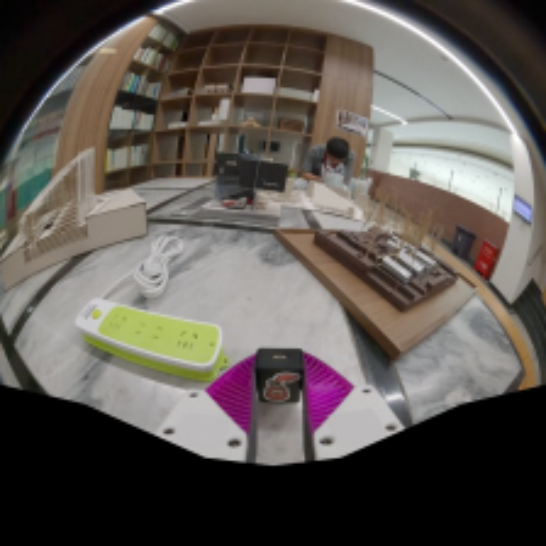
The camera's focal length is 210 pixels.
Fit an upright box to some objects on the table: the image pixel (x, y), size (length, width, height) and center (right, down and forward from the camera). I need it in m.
- green white power strip: [191, 349]; [0.215, 0.058, 0.031]; [-0.155, 0.075, 0.197] m

